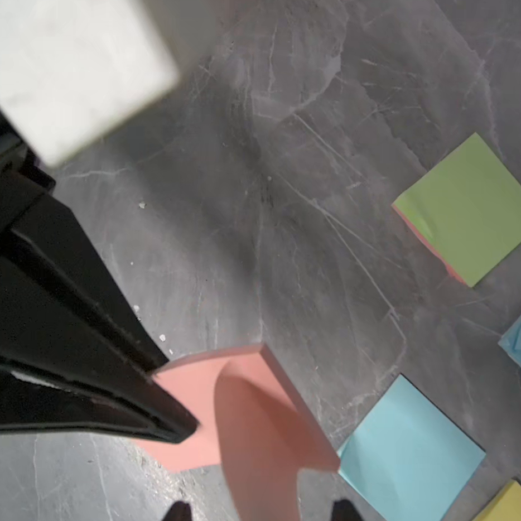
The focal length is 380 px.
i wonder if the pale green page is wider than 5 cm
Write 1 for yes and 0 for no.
1
